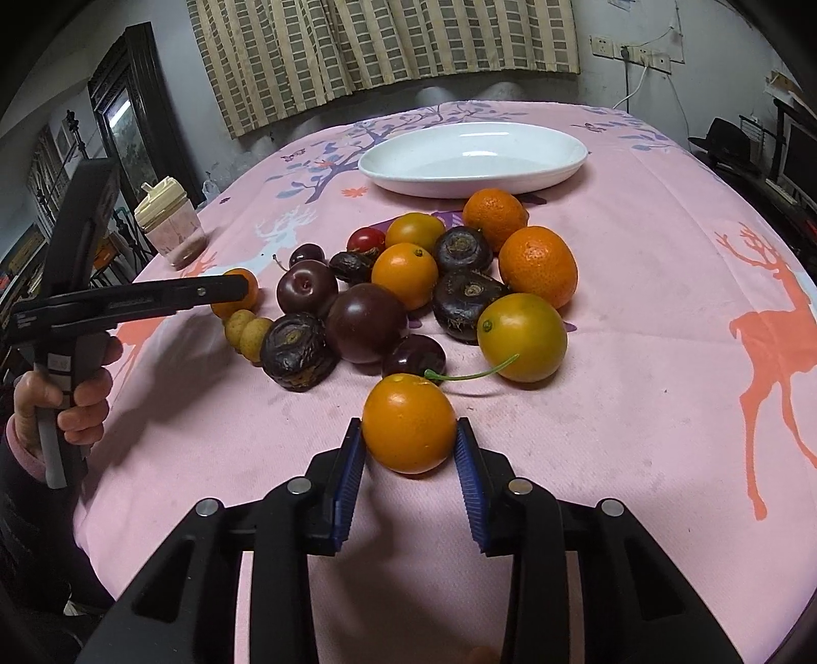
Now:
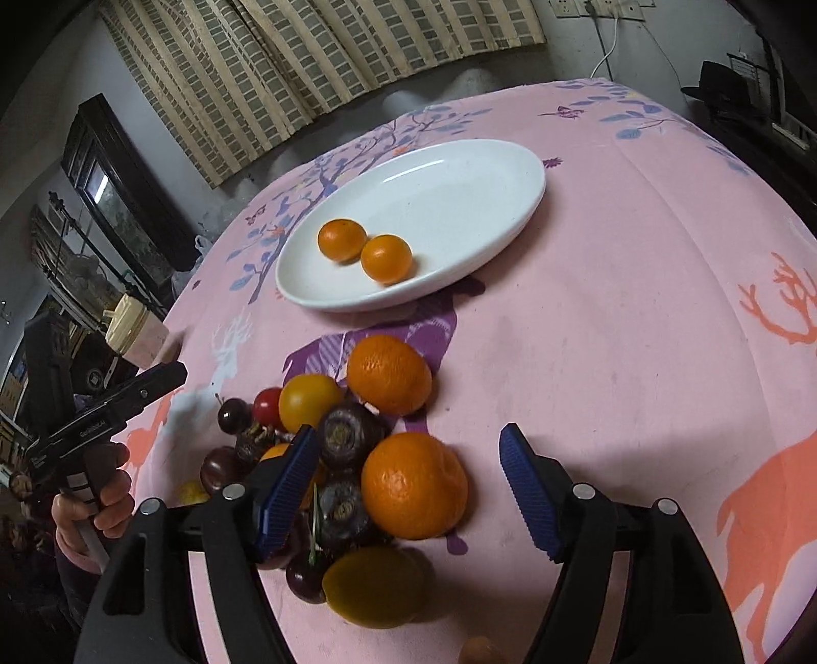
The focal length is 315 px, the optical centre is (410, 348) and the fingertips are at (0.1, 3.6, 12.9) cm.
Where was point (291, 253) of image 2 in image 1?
[374, 155]
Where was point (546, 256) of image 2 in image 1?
[585, 192]
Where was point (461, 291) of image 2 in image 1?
[528, 200]
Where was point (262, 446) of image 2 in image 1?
[369, 257]
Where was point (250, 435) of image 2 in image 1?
[352, 252]
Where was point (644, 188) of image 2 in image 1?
[649, 176]
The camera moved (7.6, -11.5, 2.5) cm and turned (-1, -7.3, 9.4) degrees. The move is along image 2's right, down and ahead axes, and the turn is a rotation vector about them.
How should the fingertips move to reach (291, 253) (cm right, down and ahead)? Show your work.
Match in image 1: (374, 155)
Lens distortion: too large to triangulate
Depth by eye ~ 29.3 cm
Right of the camera ~ -12.1 cm
Down from the camera ~ -9.6 cm
From the fingertips = (right, down, depth) - fingertips = (-12.1, -9.6, 29.3) - (0.1, 3.6, 12.9) = (-12.2, -13.2, 16.4) cm
Is that point where the fingertips would close? no
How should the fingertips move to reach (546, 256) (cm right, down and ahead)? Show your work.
Match in image 1: (585, 192)
Lens distortion: too large to triangulate
Depth by eye ~ 18.6 cm
Right of the camera ~ 8.9 cm
Down from the camera ~ -6.0 cm
From the fingertips = (right, down, depth) - fingertips = (8.9, -6.0, 18.6) - (0.1, 3.6, 12.9) = (8.8, -9.6, 5.7) cm
Is that point where the fingertips would close? no
